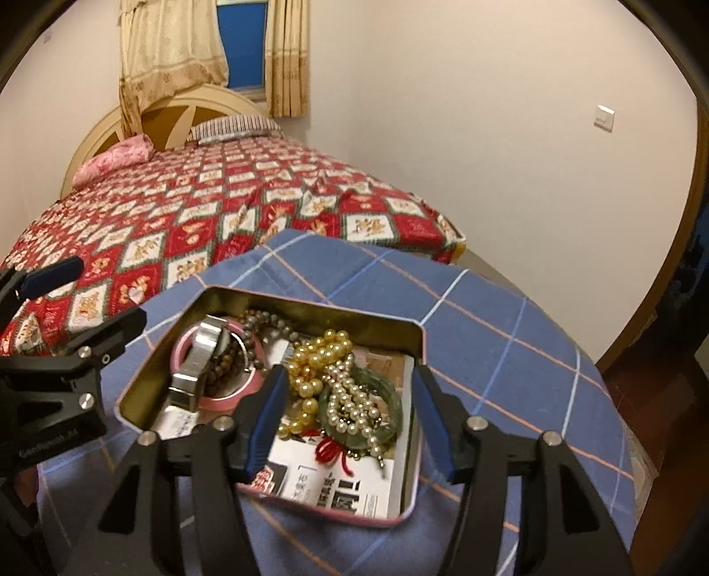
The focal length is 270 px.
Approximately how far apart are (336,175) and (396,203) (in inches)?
9.57

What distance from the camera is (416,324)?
0.204 metres

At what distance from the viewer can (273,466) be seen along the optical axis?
0.155 metres

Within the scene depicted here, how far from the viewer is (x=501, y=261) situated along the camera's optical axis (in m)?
1.223

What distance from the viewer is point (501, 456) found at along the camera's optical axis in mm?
57

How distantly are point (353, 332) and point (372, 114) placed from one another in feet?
6.892

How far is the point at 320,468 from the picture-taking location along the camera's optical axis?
0.157 meters

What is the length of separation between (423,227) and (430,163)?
1245 millimetres

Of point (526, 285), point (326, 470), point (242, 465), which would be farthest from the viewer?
point (526, 285)

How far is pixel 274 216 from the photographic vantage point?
0.418m

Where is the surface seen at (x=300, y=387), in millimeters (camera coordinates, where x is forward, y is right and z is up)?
(173, -31, -57)

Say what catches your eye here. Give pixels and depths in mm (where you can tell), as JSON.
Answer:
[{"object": "pink bangle", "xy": [213, 401]}, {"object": "metal tin", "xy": [133, 395], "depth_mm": 142}, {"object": "white pearl string", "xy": [355, 399]}, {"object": "gold bead necklace", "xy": [317, 359]}, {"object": "bench", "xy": [510, 319], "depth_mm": 269}, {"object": "green bangle", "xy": [395, 410]}]

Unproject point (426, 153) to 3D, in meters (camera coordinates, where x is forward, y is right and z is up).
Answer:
(1.427, 0.488, 0.911)

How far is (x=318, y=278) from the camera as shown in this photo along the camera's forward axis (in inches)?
11.73

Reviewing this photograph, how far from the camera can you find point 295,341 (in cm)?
23.6

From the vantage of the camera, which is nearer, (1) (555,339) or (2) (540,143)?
(1) (555,339)

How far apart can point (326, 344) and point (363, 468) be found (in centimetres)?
9.9

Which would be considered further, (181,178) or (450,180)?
(450,180)
